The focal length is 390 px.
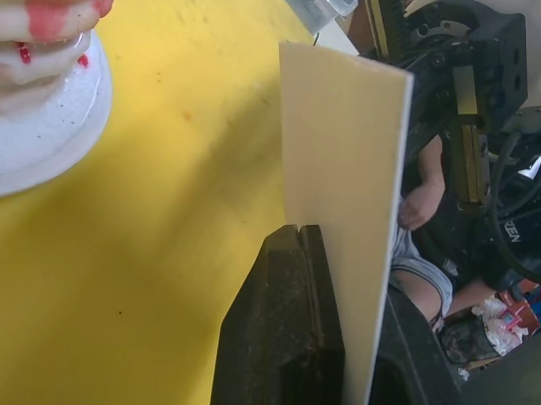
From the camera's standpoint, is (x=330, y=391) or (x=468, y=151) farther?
(x=468, y=151)

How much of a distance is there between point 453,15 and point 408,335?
0.131 metres

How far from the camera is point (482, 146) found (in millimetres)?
147

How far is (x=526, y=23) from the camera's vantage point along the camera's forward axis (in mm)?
134

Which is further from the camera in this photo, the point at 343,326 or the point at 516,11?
the point at 516,11

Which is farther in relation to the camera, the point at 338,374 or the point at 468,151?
the point at 468,151

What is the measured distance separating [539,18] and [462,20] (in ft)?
0.079

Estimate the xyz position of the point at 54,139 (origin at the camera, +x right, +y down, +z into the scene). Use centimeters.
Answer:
(-6.3, -1.8, 11.4)

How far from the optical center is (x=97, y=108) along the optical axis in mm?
130

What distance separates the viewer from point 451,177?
16.8cm

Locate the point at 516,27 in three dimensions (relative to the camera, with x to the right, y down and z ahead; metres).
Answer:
(0.084, -0.060, 0.132)

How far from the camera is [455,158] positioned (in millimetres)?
157

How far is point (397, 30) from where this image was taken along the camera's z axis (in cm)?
14.0

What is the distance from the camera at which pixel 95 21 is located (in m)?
0.103

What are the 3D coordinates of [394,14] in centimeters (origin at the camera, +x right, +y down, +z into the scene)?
(4.4, -6.7, 13.8)

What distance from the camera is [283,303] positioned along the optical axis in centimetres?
6.2

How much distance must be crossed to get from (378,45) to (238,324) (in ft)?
0.409

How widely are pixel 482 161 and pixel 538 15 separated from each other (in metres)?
0.052

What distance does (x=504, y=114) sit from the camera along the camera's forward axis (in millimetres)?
136

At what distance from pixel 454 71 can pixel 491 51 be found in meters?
0.012

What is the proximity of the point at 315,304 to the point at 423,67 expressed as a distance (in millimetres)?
104
